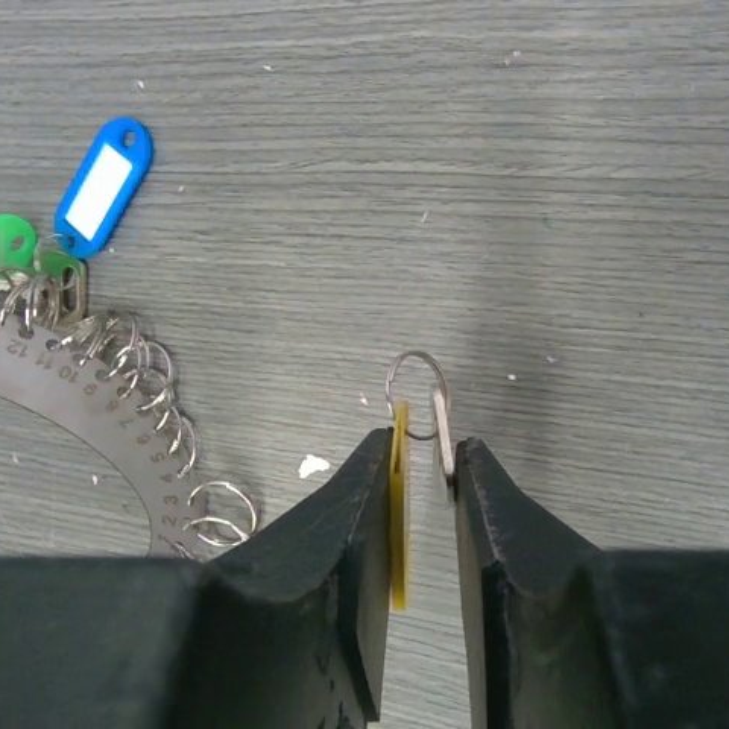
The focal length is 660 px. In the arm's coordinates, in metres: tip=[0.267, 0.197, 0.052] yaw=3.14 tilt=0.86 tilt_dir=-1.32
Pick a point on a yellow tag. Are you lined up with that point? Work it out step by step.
Yellow tag: pixel (398, 470)
Where the gripper would land if it went straight down: (465, 428)
Gap right in the image ≈ 0.000 m
Gap up in the image ≈ -0.001 m
Image right, in the arm's axes = (cos(yaw), sin(yaw)) = (cos(3.14), sin(3.14)) = (-1.000, 0.002)
Image up, in the arm's axes = (-sin(yaw), cos(yaw)) = (-0.002, -1.000)
Move = gap right × image right + gap up × image up = 0.000 × (-1.000, 0.002) + (-0.001) × (-0.002, -1.000) = (0.000, 0.001) m
New position = tip + move = (0.267, 0.197) + (0.000, 0.001) = (0.267, 0.198) m
Length of the move = √(0.000² + 0.001²) = 0.001 m
Lined up (within 0.02 m)? 0.001 < 0.02, so yes
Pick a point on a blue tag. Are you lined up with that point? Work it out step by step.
Blue tag: pixel (111, 170)
Where the gripper would land if it went straight down: (465, 428)
Gap right in the image ≈ -0.111 m
Gap up in the image ≈ 0.079 m
Image right, in the arm's axes = (cos(yaw), sin(yaw)) = (cos(3.14), sin(3.14)) = (-1.000, 0.002)
Image up, in the arm's axes = (-sin(yaw), cos(yaw)) = (-0.002, -1.000)
Move = gap right × image right + gap up × image up = -0.111 × (-1.000, 0.002) + 0.079 × (-0.002, -1.000) = (0.111, -0.079) m
New position = tip + move = (0.267, 0.197) + (0.111, -0.079) = (0.378, 0.118) m
Length of the move = √(0.111² + (-0.079)²) = 0.136 m
Lined up (within 0.02 m)? 0.136 ≥ 0.02, so no
